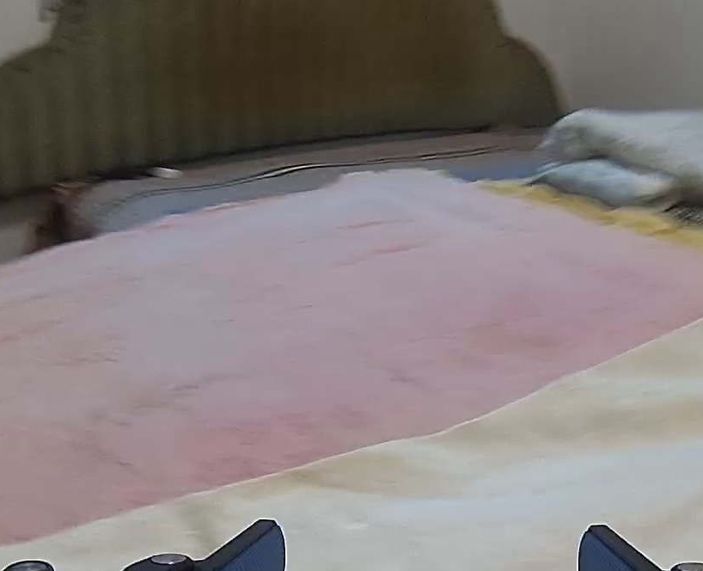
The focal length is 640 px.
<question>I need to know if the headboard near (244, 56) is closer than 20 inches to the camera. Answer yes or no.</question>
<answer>No.</answer>
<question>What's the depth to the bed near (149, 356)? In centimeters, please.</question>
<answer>39.2 centimeters.</answer>
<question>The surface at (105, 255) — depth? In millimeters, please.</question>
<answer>607 millimeters.</answer>
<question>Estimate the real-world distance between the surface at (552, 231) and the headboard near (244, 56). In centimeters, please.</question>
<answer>104.1 centimeters.</answer>
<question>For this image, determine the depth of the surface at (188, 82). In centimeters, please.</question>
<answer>137.3 centimeters.</answer>
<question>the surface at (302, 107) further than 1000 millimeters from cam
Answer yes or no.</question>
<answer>Yes.</answer>
